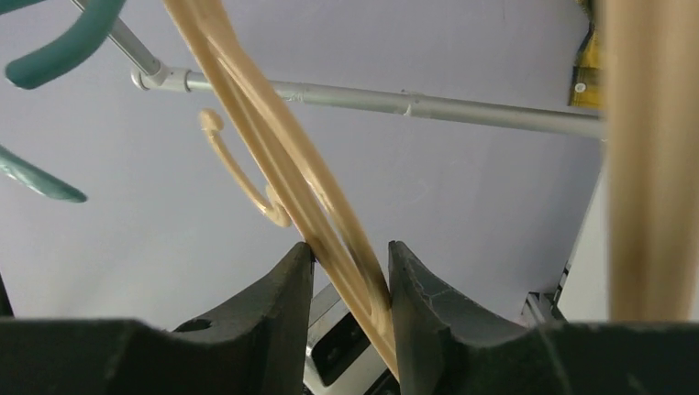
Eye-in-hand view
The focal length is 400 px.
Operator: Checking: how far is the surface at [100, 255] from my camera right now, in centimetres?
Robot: 67.5
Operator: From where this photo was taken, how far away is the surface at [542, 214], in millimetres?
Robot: 600
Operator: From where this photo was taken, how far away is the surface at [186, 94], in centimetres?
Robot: 55.5
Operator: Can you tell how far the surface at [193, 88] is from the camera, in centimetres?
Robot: 42.8
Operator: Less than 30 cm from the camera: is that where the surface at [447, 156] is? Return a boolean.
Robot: false
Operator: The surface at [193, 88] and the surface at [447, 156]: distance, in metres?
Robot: 0.347
